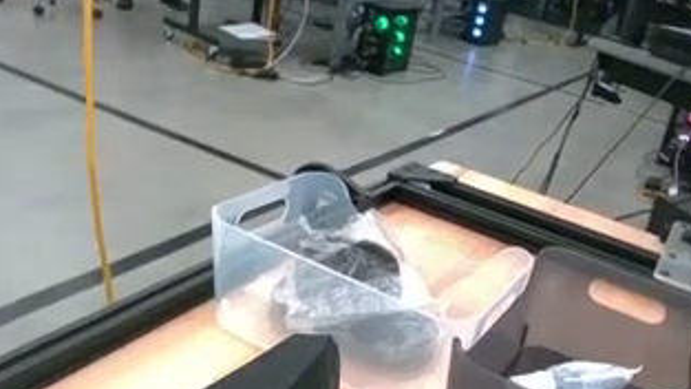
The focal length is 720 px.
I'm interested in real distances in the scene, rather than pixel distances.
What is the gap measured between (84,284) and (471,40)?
394.4 cm

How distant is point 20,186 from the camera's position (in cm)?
263.5

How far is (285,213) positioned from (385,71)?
14.110 ft

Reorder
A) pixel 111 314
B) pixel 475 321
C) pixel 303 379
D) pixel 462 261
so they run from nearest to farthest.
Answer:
1. pixel 303 379
2. pixel 475 321
3. pixel 111 314
4. pixel 462 261

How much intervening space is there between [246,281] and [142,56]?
4.144 m

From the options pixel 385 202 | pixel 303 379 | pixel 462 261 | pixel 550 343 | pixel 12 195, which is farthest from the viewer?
pixel 12 195

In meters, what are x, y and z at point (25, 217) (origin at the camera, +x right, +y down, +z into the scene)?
(-1.007, 0.078, 2.434)

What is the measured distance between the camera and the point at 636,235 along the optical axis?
2.546 feet

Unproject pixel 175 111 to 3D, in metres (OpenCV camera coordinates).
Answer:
(-0.788, -0.388, 3.554)

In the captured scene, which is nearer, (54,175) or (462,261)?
(462,261)

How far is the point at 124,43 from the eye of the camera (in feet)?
15.125

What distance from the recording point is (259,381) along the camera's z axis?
85 millimetres

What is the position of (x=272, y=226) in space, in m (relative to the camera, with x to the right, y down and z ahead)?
(-0.051, 0.024, 0.535)

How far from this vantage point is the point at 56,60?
4.074 meters

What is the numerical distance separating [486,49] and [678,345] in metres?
5.032

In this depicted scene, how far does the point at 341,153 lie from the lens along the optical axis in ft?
11.050

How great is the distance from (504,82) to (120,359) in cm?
475.0

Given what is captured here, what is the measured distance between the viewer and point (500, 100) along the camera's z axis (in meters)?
4.508

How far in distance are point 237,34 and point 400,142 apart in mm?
1315

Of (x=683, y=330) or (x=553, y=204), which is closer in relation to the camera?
(x=683, y=330)

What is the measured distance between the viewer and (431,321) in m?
0.434

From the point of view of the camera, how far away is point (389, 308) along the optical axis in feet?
1.469
